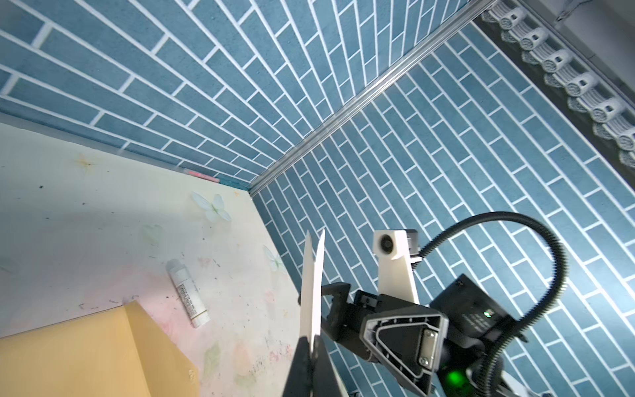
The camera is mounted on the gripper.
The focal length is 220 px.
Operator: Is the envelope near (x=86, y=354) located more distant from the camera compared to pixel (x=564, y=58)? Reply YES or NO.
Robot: NO
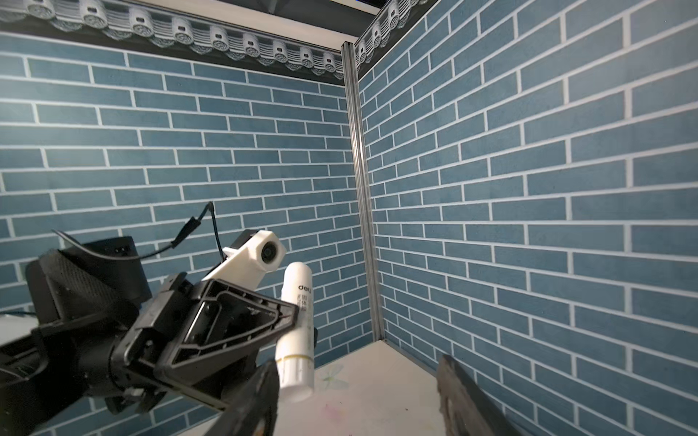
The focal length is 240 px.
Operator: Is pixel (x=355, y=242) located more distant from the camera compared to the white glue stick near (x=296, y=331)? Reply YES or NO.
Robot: YES
